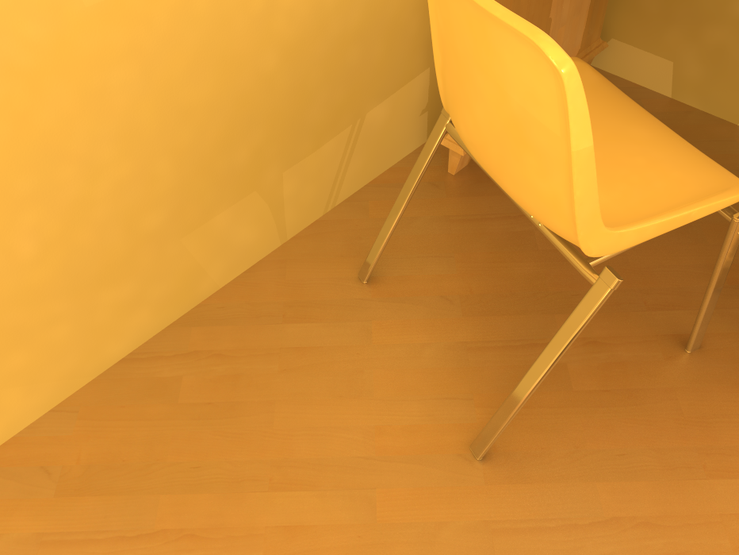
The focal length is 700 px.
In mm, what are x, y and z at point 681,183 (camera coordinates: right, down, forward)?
(521, -158, 1181)

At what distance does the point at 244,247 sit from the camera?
1.62 meters

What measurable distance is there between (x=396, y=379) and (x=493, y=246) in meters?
0.44

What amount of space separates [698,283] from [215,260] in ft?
3.56

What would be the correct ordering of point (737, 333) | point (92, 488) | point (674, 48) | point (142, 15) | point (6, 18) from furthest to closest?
point (674, 48)
point (737, 333)
point (92, 488)
point (142, 15)
point (6, 18)

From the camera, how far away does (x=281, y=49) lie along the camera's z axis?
139 centimetres

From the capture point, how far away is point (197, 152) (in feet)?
4.48

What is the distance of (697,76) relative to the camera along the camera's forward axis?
196 centimetres

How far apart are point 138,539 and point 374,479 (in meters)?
0.43

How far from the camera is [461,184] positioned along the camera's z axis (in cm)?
184

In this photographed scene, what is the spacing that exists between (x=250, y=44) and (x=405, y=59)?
0.50 meters

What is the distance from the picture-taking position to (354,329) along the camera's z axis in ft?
5.04

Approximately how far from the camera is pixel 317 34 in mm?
1438

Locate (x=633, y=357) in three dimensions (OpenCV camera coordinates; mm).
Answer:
(547, 166, 1463)

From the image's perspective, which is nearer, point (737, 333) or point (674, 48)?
point (737, 333)

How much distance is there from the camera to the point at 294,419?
139 cm

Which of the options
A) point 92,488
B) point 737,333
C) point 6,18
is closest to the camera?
point 6,18

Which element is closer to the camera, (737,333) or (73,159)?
(73,159)

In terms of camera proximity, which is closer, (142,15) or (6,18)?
(6,18)

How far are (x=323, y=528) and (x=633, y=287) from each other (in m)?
0.87

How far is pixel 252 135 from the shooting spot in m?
1.45

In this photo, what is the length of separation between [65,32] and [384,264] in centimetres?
85

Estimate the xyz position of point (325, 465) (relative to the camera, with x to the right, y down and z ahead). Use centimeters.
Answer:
(-8, 35, 133)
